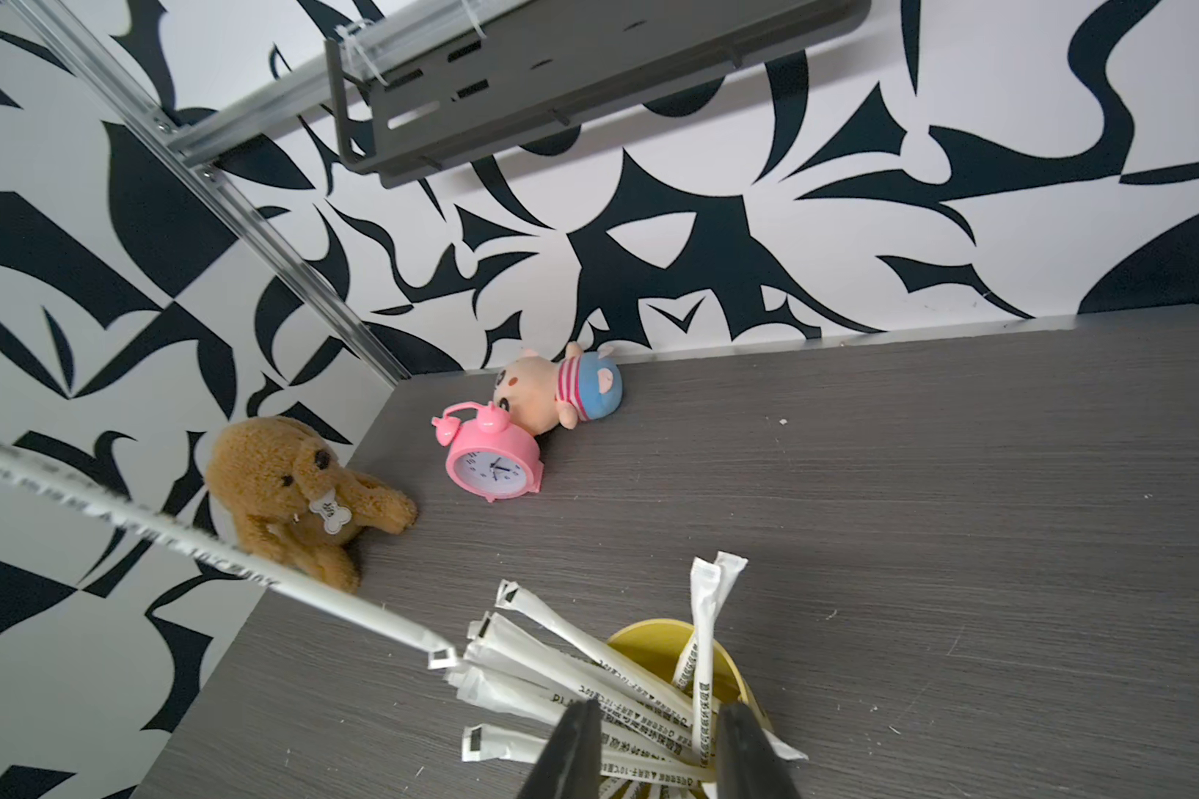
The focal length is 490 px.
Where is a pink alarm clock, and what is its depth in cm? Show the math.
Position in the image: (494, 453)
Edges: (475, 403), (503, 498)
Size in the image = √((503 − 475)² + (498 − 403)²) = 99 px
Real size ≈ 12.3 cm
Distance = focal length × real size / size in the image = 490 × 12.3 / 99 = 60.9 cm
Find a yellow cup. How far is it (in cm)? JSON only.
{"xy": [650, 640], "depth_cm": 32.2}
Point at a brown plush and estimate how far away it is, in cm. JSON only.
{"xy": [274, 469], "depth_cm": 53.1}
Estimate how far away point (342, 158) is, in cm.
48.2
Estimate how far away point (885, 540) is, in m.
0.443
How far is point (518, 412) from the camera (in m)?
0.605
